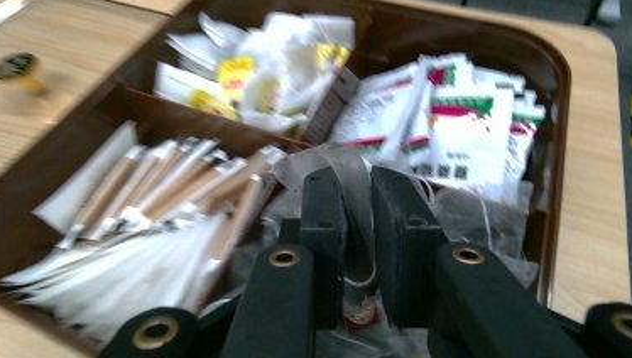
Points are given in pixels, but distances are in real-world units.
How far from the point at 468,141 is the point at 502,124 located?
0.81 inches

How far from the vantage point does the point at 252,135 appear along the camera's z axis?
0.681 feet

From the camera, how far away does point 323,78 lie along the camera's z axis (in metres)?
0.225

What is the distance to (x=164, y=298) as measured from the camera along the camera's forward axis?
6.39 inches

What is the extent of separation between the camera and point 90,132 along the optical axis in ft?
0.709

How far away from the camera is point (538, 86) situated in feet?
0.756

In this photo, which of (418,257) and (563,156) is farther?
(563,156)

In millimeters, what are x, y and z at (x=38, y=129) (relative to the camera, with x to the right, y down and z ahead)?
(-218, -39, 288)

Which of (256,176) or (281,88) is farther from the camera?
(281,88)

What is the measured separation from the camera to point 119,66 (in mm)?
227

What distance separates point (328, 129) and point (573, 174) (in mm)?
160

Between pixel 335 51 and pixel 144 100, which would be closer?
pixel 144 100

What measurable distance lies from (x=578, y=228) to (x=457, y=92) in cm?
10.7

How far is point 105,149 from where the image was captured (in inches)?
8.35

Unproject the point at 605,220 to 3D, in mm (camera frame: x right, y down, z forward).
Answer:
(171, 24, 213)

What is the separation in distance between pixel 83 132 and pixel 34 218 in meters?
0.053

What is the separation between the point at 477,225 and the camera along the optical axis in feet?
0.537

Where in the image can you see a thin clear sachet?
[355, 189]
